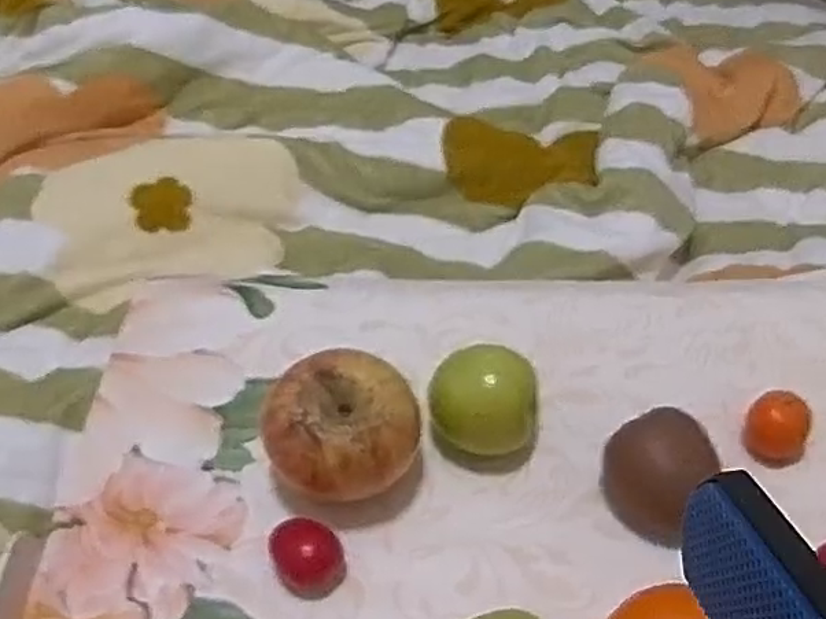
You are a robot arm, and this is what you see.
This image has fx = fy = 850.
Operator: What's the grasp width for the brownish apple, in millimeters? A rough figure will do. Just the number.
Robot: 71
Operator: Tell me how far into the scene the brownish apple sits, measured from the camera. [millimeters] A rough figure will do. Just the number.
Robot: 363
